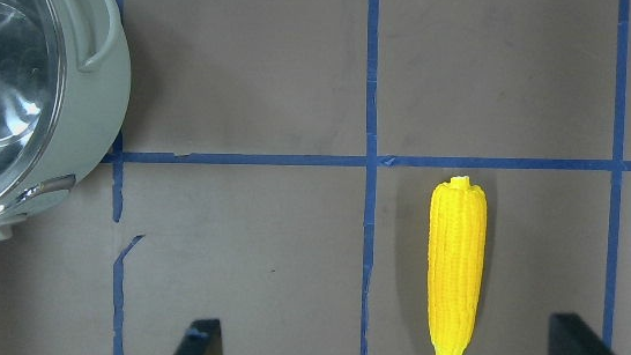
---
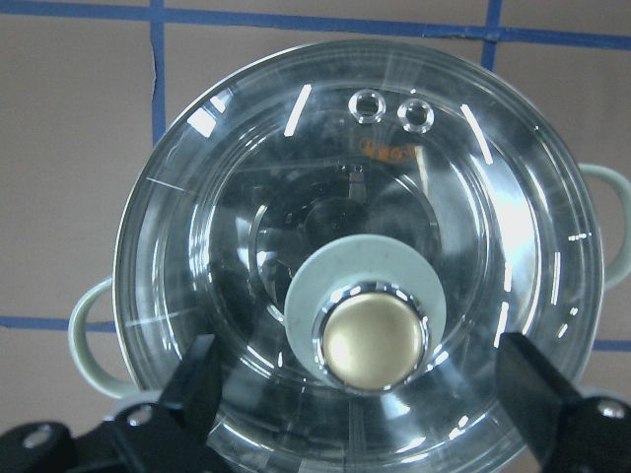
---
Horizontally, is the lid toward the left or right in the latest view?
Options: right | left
right
